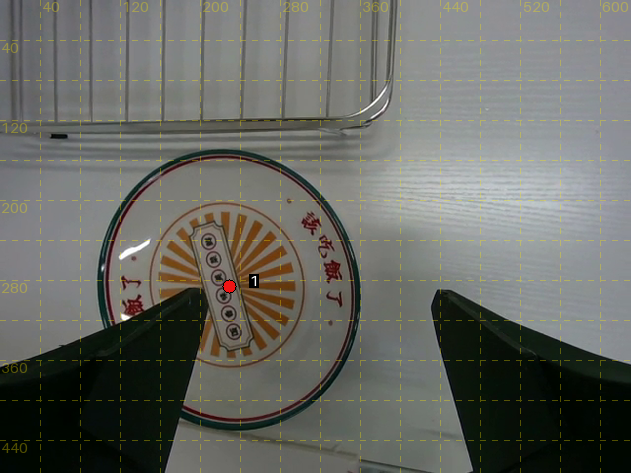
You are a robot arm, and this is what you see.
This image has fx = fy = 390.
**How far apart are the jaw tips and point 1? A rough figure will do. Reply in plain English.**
Point 1 sits 15 centimeters from the gripper's fingertips.

